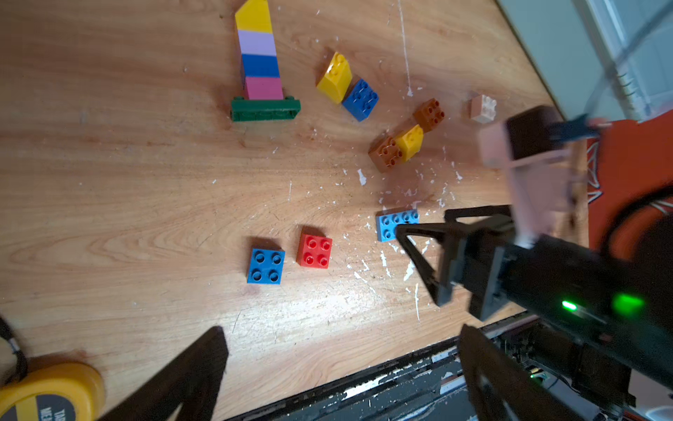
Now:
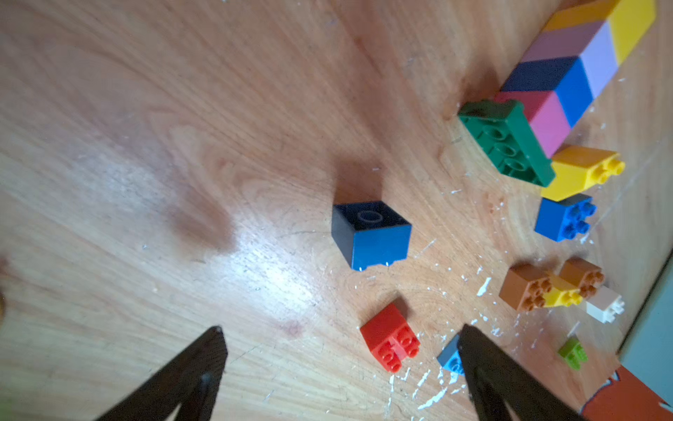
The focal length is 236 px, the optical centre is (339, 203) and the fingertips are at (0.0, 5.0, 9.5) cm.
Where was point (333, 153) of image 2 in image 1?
[184, 194]
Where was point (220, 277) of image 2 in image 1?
[184, 291]
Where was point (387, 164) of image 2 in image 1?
[218, 174]
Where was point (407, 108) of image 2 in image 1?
[201, 143]
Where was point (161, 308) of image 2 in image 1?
[167, 327]
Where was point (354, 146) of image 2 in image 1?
[192, 182]
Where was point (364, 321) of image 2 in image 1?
[294, 255]
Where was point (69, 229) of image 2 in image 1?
[95, 319]
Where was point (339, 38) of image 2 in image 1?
[139, 151]
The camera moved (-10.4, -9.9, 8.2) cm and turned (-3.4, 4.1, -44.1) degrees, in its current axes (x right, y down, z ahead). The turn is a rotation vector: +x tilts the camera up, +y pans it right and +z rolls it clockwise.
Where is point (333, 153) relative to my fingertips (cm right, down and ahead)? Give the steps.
Match in image 1: (184, 194)
Lens distortion: small
Without the rotation = (184, 194) rotated by (3.4, -4.1, 44.1) degrees = (217, 62)
Parallax in x = 217 − 333 = -116 px
Pixels from centre = 217 − 339 = -122 px
Depth = (focal length × move right − pixels from centre × move ahead) ÷ parallax = (236 × (-10.4) − (-122) × 8.2) ÷ (-116) = (-2454.4 − (-1000.4)) ÷ (-116) = -1454 ÷ (-116) = 12.5 cm
Right of the camera = (x − centre x) × depth ÷ focal length = (333 − 339) × 12.5 ÷ 236 = -0.3 cm
Down from the camera = (y − centre y) × depth ÷ focal length = (153 − 203) × 12.5 ÷ 236 = -2.6 cm
From the fingertips = (right, down, depth) − fingertips = (-0.3, -2.6, 12.5) − (0.0, 5.0, 9.5) = (-0.3, -7.6, 3.0) cm
Would the fingertips close on that exact spot? no
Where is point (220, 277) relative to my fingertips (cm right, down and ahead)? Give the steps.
Match in image 1: (184, 291)
Lens distortion: small
Without the rotation = (184, 291) rotated by (3.4, -4.1, 44.1) degrees = (147, 136)
Parallax in y = 136 − 277 = -141 px
Pixels from centre = 136 − 203 = -67 px
Depth = (focal length × move down − pixels from centre × move ahead) ÷ parallax = (236 × (-9.9) − (-67) × 8.2) ÷ (-141) = (-2336.4 − (-549.4)) ÷ (-141) = -1787 ÷ (-141) = 12.7 cm
Right of the camera ≈ -6.4 cm
Down from the camera ≈ 3.7 cm
From the fingertips = (right, down, depth) − fingertips = (-6.4, 3.7, 12.7) − (0.0, 5.0, 9.5) = (-6.4, -1.3, 3.2) cm
Would the fingertips close on that exact spot? no
